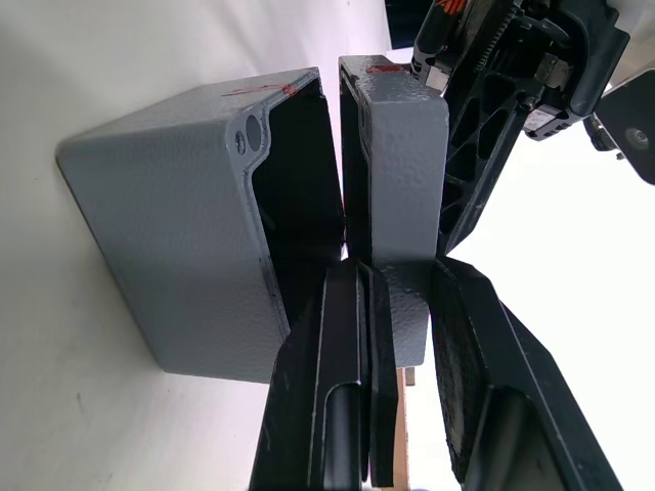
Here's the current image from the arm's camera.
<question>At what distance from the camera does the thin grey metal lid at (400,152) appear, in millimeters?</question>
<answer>roughly 80 mm</answer>
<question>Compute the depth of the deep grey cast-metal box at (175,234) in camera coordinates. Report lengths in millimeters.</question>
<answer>roughly 83 mm</answer>
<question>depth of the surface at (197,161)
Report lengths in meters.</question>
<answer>roughly 0.08 m</answer>
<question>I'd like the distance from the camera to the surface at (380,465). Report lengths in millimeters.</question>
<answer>roughly 64 mm</answer>
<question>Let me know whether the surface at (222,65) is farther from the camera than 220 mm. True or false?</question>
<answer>false</answer>
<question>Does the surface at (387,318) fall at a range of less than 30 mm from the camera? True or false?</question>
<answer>false</answer>
